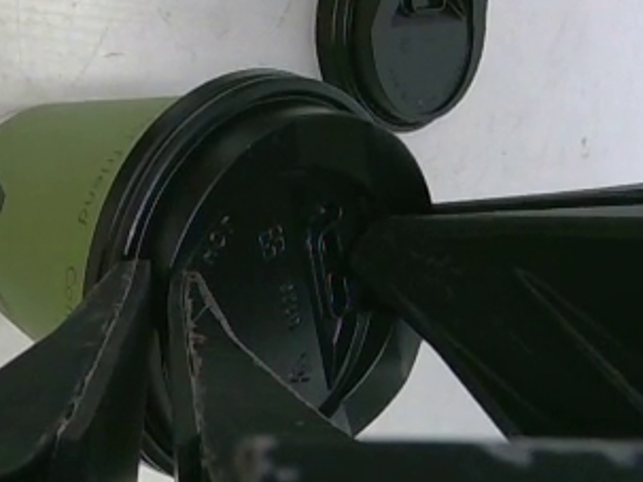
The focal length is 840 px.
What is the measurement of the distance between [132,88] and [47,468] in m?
0.221

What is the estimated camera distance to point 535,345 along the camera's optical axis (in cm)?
16.6

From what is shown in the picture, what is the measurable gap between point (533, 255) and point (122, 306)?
3.18 inches

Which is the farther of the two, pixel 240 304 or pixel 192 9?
pixel 192 9

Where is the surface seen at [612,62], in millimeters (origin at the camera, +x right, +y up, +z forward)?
(172, 108, 527)

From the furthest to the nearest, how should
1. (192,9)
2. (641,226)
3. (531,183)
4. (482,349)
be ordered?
(531,183) > (192,9) > (482,349) > (641,226)

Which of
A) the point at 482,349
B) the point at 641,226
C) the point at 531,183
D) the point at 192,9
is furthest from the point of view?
the point at 531,183

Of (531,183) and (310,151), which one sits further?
(531,183)

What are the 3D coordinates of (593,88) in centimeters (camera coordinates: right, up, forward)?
(15.7, 9.0, 51.5)

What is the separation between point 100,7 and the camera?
25.6 centimetres

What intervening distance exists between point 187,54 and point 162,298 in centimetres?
15.6

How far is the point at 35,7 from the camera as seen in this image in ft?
0.782

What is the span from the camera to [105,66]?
0.857ft

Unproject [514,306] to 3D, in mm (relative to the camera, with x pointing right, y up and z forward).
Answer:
(36, -12, 167)

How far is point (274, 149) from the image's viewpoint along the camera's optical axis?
0.522 feet

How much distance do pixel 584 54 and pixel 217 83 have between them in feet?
1.250

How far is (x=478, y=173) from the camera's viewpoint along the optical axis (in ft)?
1.449

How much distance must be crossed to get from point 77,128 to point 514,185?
32.1 cm

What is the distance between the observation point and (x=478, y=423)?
19.46 inches

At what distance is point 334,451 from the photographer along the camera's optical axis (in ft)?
0.112

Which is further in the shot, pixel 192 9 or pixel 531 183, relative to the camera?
pixel 531 183

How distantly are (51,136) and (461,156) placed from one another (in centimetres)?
26.6

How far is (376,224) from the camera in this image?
183 mm
